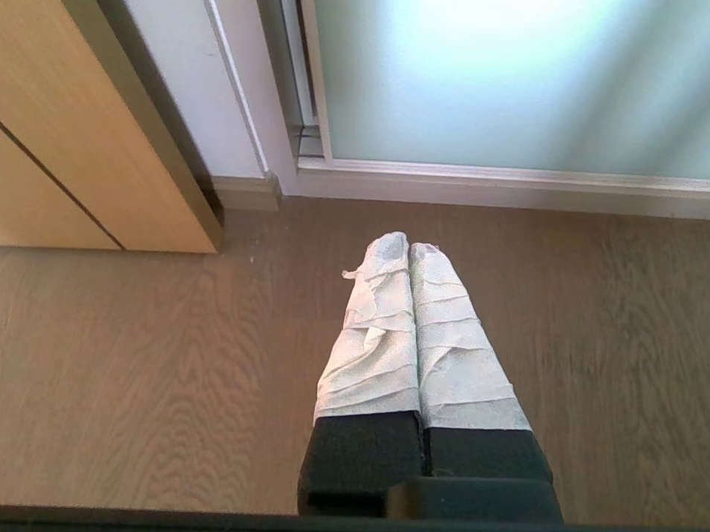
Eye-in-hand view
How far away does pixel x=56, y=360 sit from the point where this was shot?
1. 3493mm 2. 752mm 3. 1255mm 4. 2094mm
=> 2
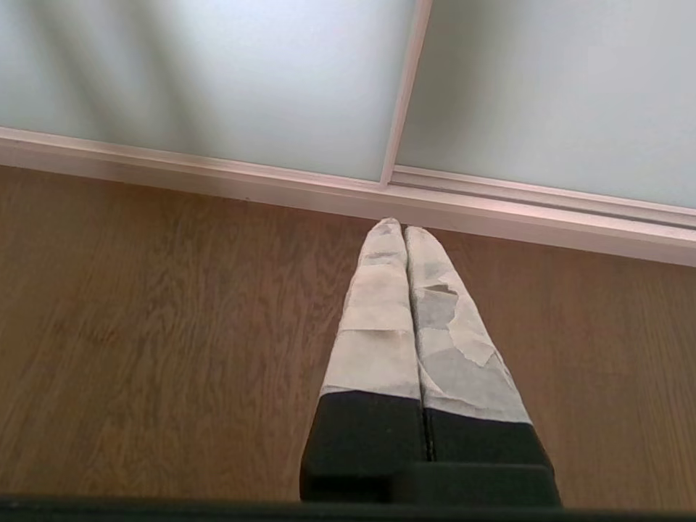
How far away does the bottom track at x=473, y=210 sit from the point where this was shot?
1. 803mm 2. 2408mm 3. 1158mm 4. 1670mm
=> 1
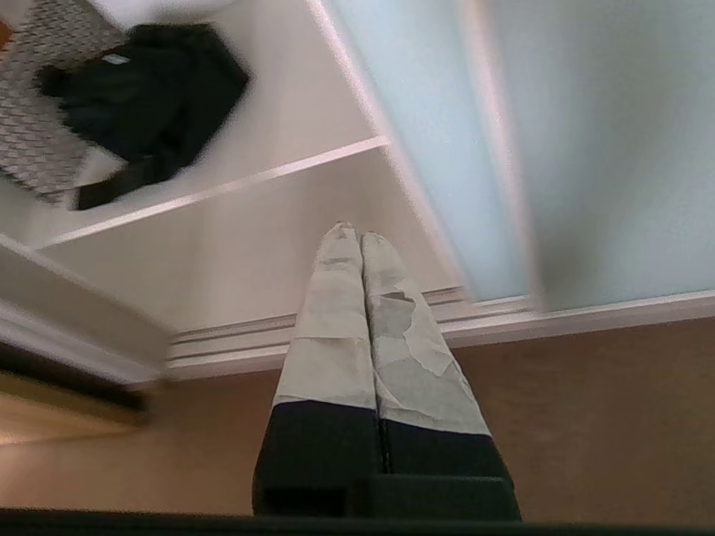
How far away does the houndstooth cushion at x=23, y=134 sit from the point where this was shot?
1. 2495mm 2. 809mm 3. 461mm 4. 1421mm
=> 2
